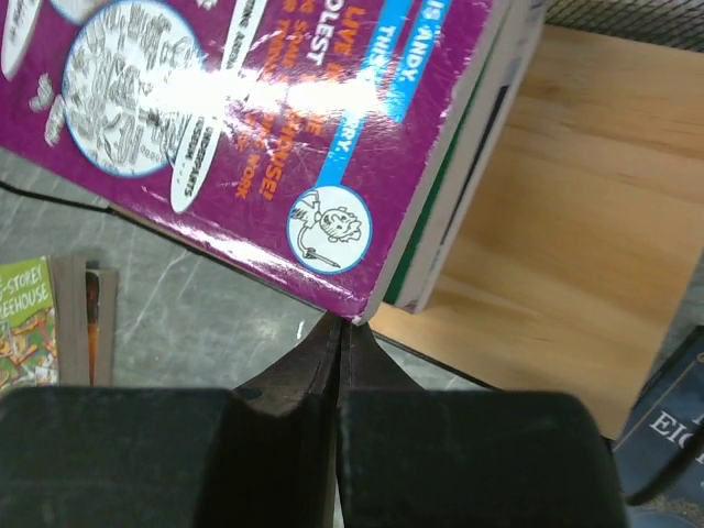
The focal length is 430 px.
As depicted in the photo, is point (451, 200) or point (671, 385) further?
point (671, 385)

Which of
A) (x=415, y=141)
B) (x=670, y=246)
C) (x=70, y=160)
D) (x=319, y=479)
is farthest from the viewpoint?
(x=670, y=246)

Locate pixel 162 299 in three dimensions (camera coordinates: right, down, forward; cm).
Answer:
(-20.8, 4.0, 45.0)

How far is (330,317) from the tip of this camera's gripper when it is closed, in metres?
0.02

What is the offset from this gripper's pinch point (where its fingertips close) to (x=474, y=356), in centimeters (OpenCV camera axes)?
(5.4, 2.2, 3.5)

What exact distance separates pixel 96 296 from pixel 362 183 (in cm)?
45.5

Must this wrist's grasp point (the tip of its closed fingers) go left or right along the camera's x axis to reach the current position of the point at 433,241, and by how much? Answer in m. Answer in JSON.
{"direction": "right", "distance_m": 0.031}

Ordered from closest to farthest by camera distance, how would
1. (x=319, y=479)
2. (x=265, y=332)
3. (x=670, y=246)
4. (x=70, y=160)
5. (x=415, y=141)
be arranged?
(x=319, y=479), (x=415, y=141), (x=70, y=160), (x=670, y=246), (x=265, y=332)

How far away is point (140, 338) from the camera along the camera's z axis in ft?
1.50

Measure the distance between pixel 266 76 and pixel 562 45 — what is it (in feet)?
0.43

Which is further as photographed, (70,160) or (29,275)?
(29,275)

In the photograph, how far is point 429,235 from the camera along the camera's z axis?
139 mm

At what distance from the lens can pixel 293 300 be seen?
0.40 meters

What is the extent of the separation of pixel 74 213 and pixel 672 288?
0.56m

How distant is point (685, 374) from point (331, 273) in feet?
0.96

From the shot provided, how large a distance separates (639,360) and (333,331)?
126 mm

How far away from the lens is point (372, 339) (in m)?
0.11

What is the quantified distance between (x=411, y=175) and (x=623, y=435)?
11.59 inches

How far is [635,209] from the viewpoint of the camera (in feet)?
0.55

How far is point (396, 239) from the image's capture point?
0.351 feet

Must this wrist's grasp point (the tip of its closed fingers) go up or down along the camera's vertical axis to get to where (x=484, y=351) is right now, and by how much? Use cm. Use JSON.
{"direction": "down", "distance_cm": 2.0}

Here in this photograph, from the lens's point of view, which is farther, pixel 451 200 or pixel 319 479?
pixel 451 200

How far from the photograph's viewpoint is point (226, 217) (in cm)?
12.1

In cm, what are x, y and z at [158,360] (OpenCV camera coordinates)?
(-21.1, 10.3, 44.9)

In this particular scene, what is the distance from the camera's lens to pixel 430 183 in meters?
0.11

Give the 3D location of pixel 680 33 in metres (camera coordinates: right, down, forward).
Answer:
(0.168, -0.120, 0.224)

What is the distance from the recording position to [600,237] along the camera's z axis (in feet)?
0.56
